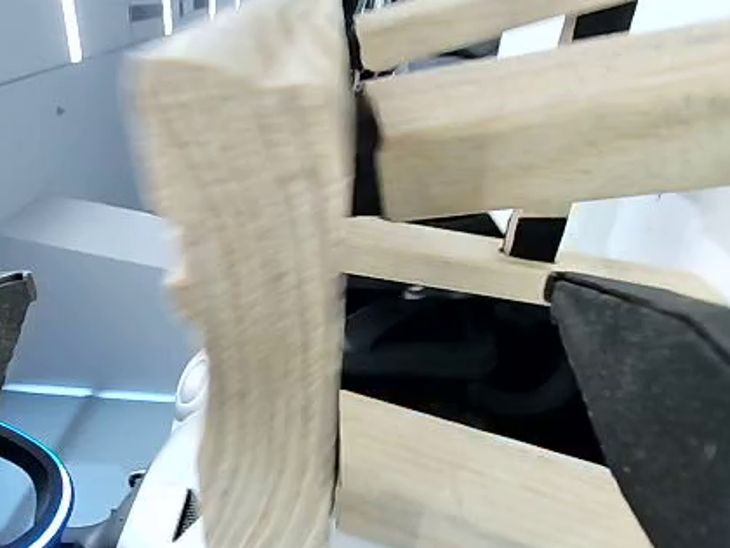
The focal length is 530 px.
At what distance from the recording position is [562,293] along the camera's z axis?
100mm

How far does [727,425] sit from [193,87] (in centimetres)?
6.7

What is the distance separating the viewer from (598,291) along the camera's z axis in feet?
0.300

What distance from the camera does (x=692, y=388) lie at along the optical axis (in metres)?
0.069

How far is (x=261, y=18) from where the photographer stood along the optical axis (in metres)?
0.070

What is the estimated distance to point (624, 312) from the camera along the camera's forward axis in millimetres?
83

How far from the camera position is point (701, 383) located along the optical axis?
0.222 ft

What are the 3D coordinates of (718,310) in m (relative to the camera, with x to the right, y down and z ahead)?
(0.045, 0.005, 0.075)

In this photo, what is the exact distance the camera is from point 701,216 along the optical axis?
332mm

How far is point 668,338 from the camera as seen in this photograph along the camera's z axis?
74 millimetres

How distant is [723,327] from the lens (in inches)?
2.77

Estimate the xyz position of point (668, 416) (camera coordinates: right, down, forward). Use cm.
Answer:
(3.8, 1.8, 7.3)

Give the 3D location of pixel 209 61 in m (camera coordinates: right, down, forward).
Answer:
(-0.016, -0.021, 0.051)
